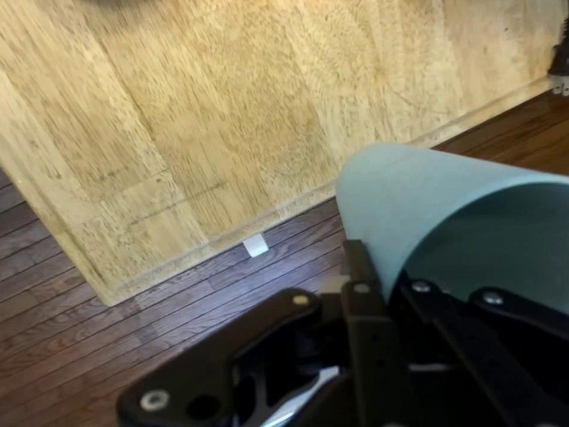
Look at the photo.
Question: How far is the wooden countertop seen at <216, 119> from the point at <387, 36>?
A) 636 mm B) 155 mm C) 397 mm D) 248 mm
Answer: B) 155 mm

Question: what depth is the dark plank floor seen at <3, 285> at
A) 2539 mm B) 686 mm C) 1320 mm D) 357 mm
Answer: C) 1320 mm

Question: Find the distance between the grey cup seen at <488, 238> and the camera.
A) 192 mm B) 133 mm
Answer: A) 192 mm

Question: Is the point at <367, 108> nearer to the camera than the point at <39, 61>, or the other way round?
A) the point at <39, 61> B) the point at <367, 108>
Answer: A) the point at <39, 61>

Question: Quick one: depth of the wooden countertop seen at <216, 119>?
A) 347 mm B) 208 mm
Answer: A) 347 mm

Question: How far do you reckon the point at <405, 226> is from the dark plank floor seen at <3, 285>?
A) 1493 mm B) 517 mm C) 878 mm
Answer: A) 1493 mm

